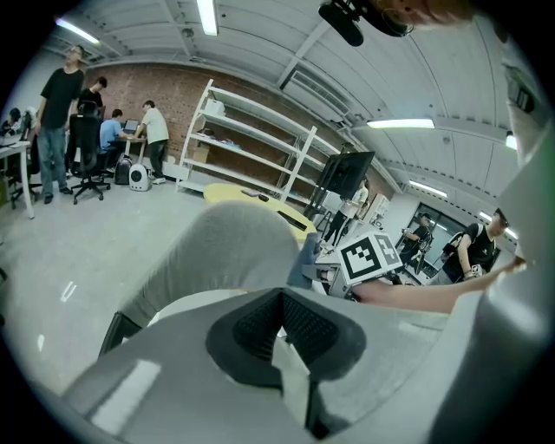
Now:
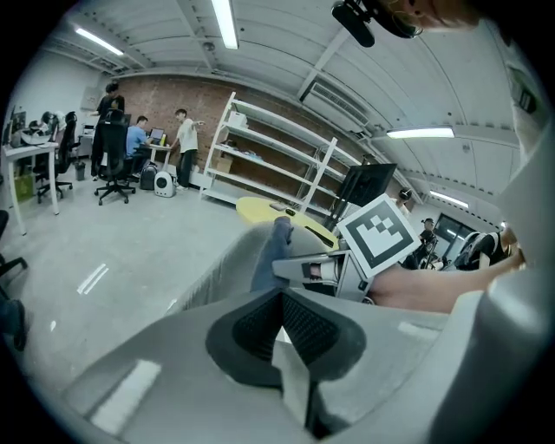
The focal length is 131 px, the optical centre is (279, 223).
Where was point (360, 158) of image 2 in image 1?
[339, 147]
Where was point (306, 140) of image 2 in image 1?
[286, 129]
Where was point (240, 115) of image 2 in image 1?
[217, 103]
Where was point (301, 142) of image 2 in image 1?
[280, 131]
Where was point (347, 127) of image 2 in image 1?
[327, 116]
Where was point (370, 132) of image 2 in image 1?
[351, 121]
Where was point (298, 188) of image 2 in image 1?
[278, 177]
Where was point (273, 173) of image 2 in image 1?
[252, 162]
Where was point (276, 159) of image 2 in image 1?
[254, 148]
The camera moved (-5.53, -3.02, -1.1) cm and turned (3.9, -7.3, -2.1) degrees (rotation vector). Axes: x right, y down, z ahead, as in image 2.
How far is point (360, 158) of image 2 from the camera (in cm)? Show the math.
Match in image 1: (339, 147)
Lens distortion: too large to triangulate
Depth ≈ 289.1 cm
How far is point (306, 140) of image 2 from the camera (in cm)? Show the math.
Match in image 1: (286, 129)
Lens distortion: too large to triangulate
Depth ≈ 256.5 cm
